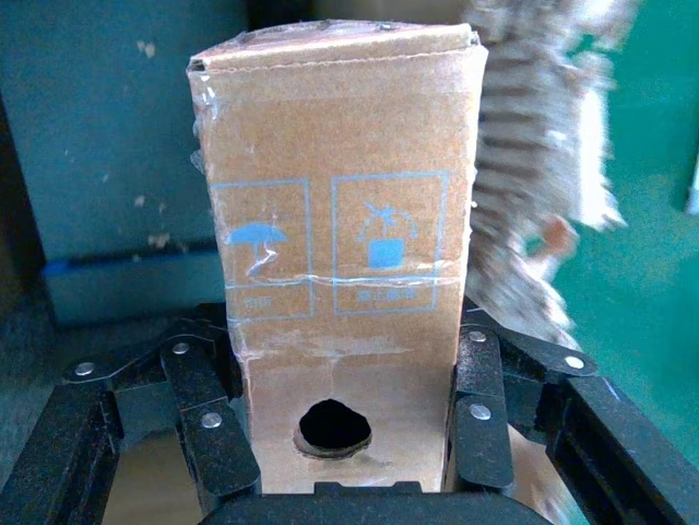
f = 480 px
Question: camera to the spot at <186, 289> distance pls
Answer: 34.6 centimeters.

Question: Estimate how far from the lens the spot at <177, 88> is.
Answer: 31.5 centimeters.

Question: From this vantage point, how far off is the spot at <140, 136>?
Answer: 32.0 centimeters.

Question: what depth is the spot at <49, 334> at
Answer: 33.5 centimeters.

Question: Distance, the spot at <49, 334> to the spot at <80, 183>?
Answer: 11.5 centimeters.

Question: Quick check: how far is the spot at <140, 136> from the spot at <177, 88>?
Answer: 4.2 centimeters.

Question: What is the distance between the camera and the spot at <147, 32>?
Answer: 30.0 centimeters.

